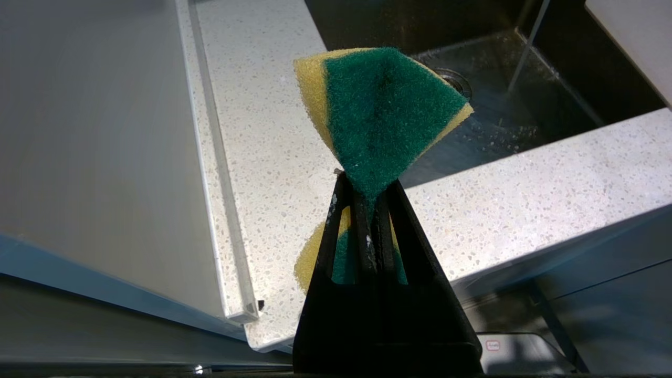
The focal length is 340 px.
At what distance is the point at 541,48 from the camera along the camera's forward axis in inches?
29.11

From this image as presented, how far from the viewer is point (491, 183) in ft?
1.104

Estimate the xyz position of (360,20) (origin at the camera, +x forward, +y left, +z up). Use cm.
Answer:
(65.6, -4.6, 33.5)

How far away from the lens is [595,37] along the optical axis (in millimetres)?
627

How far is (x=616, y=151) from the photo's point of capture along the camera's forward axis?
1.123ft

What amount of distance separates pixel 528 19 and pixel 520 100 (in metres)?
0.204

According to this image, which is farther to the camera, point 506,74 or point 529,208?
point 506,74

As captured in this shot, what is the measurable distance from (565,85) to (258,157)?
0.664 meters

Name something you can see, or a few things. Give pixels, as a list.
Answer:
- sponge (383,115)

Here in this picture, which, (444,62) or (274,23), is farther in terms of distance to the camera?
(444,62)

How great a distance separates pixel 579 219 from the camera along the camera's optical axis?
316 millimetres

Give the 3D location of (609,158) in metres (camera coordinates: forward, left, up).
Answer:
(0.340, -0.274, 0.037)

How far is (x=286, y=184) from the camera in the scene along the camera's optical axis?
35.9 centimetres

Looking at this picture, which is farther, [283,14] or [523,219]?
[283,14]

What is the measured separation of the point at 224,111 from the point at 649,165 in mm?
455

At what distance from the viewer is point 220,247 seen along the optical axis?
11.57 inches

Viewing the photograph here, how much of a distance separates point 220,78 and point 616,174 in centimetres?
45.7

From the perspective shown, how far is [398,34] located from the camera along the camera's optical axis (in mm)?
703
